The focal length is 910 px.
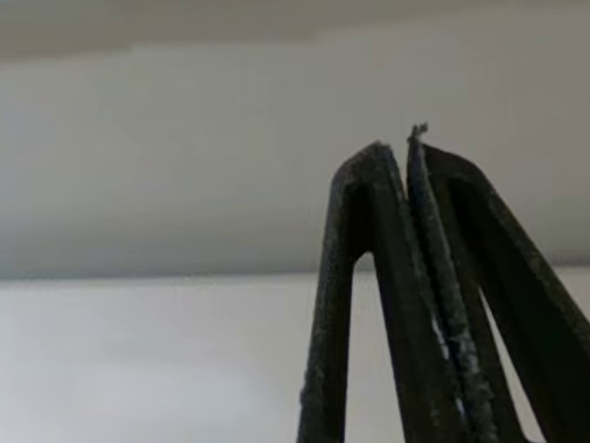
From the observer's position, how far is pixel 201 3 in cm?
39.7

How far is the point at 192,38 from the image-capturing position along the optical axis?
0.409 m

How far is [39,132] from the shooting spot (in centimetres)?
46.0

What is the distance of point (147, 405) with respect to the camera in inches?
17.34

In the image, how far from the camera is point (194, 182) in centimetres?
46.7

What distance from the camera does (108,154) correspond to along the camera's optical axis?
0.464m

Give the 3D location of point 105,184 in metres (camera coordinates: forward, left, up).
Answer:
(0.478, 0.100, 0.020)

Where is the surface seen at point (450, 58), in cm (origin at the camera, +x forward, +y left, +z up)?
(39.8, -6.7, 7.1)

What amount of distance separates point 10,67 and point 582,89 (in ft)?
0.870

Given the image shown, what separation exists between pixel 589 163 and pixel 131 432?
249 mm

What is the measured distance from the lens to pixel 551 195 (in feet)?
1.447

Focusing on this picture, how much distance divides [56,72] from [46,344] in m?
0.146

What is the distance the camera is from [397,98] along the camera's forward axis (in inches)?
16.41

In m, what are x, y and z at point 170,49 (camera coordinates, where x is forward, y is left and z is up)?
(0.416, 0.058, 0.079)

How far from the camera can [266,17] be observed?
0.397 m
